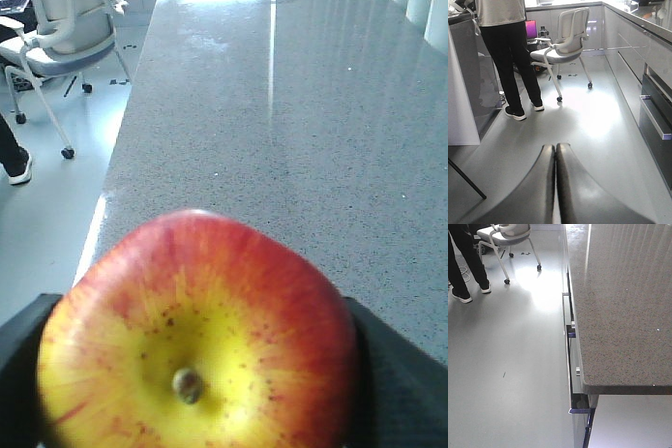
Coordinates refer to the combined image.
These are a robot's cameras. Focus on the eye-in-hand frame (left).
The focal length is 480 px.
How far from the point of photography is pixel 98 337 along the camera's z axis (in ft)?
0.298

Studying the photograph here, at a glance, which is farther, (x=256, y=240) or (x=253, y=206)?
(x=253, y=206)

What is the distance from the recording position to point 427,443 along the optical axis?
74 millimetres

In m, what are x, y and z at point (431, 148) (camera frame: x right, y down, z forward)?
(0.336, -0.123, 0.794)

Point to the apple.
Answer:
(195, 343)

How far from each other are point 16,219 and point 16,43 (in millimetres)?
889

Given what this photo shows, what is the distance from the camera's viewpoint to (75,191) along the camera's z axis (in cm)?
218.7

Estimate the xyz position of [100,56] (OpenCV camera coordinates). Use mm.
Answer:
(-598, -811, 2267)

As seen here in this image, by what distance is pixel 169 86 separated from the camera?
1016mm

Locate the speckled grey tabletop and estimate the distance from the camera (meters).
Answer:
(326, 138), 0.833 meters

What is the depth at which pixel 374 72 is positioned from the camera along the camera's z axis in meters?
1.012

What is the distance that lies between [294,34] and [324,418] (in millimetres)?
1226

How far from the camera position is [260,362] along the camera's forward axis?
0.092 metres

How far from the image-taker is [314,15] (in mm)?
1282

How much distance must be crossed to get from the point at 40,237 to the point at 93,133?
0.817 meters

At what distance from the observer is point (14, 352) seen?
0.288 ft

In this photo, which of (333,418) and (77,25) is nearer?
(333,418)

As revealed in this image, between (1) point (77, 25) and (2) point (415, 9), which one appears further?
(1) point (77, 25)

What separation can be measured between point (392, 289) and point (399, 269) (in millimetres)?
36
